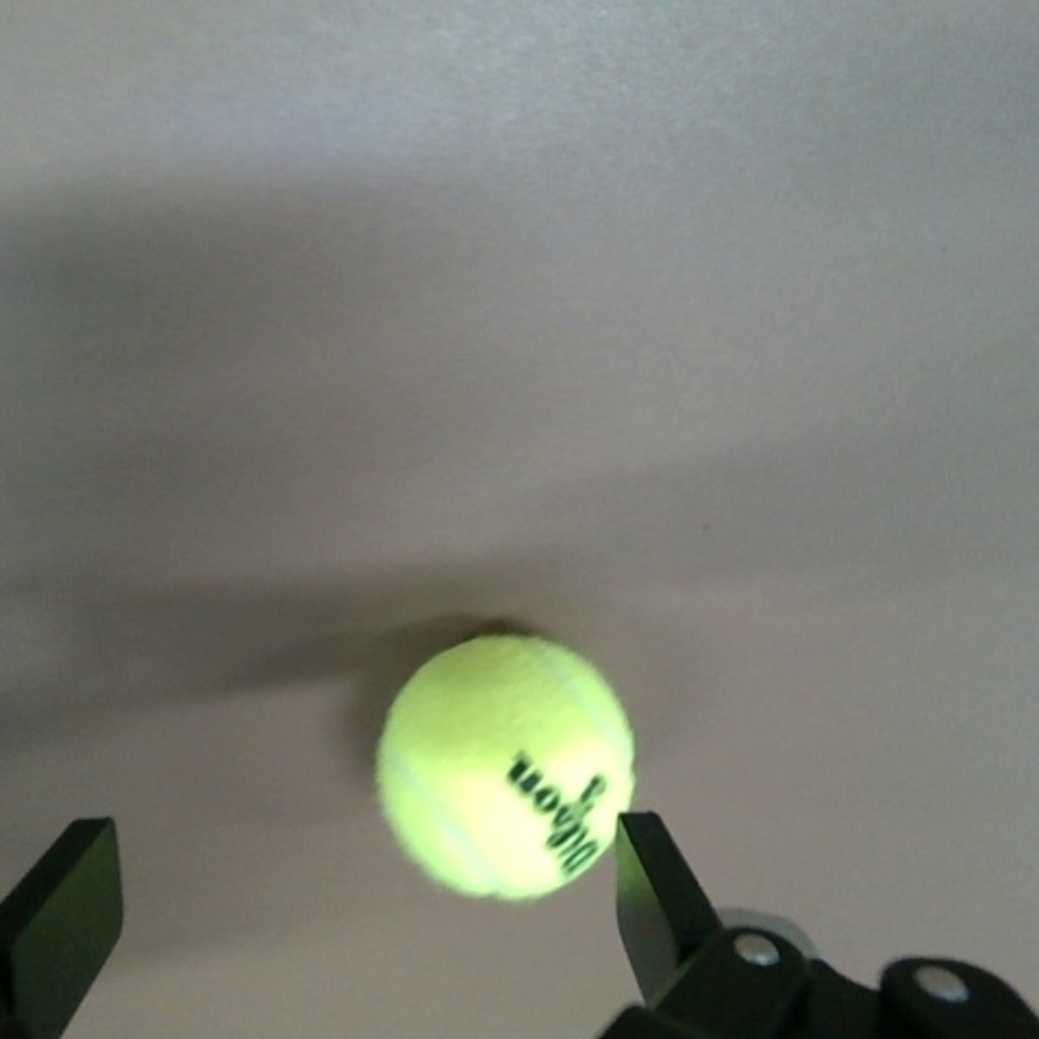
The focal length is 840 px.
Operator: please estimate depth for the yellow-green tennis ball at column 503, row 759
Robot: The depth is 20 centimetres.
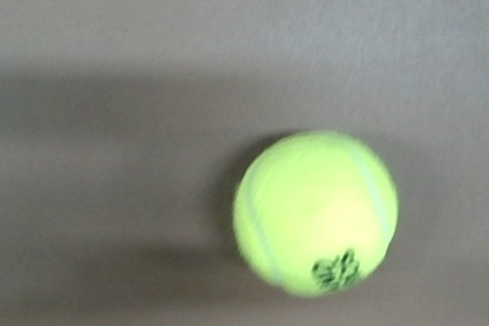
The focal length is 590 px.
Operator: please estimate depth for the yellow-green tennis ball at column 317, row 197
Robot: The depth is 22 centimetres.
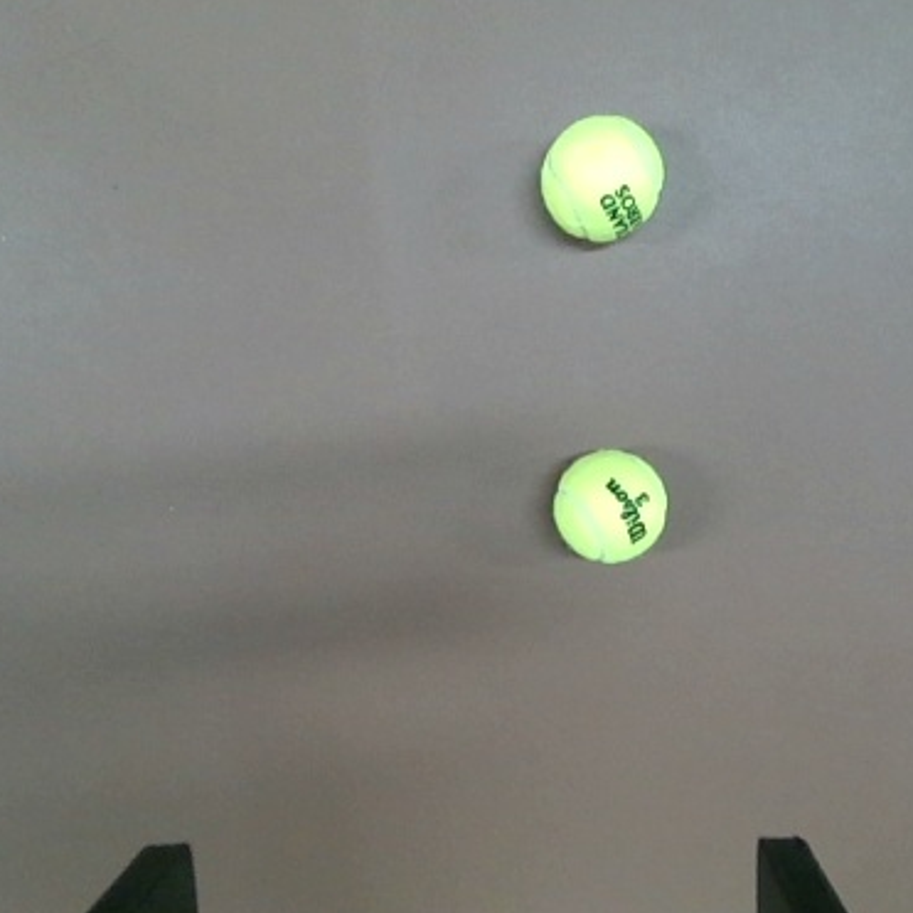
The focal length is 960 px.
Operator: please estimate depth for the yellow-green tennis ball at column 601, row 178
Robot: The depth is 51 centimetres.
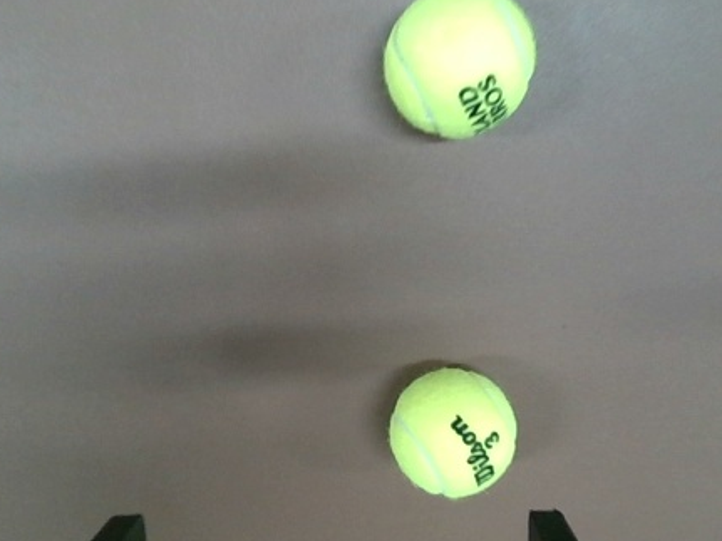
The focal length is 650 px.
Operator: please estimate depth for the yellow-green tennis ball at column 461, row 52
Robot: The depth is 27 centimetres.
